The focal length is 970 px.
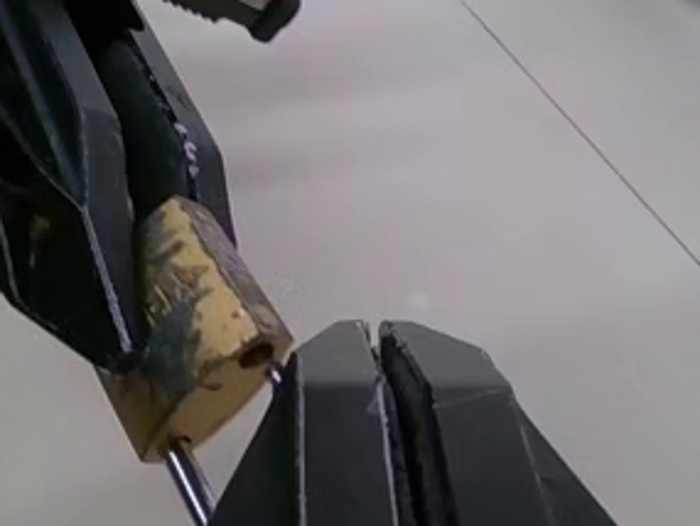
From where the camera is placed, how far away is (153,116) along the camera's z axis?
0.14 metres

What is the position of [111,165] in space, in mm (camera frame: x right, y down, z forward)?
(-29, -12, 116)

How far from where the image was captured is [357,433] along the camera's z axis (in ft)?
0.24

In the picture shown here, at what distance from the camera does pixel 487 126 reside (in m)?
0.36

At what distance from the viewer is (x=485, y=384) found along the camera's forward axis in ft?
0.25

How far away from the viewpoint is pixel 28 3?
0.12 metres

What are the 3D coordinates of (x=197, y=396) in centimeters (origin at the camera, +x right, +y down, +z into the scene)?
(-1.6, 1.4, 10.2)

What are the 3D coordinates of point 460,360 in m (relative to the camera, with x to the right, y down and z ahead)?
(0.009, 0.008, 0.082)

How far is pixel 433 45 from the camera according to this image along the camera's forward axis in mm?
387

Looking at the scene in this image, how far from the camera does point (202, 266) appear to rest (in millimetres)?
109

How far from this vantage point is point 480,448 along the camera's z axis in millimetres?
70

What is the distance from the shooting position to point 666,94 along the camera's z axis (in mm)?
397

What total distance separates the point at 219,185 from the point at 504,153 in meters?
0.23
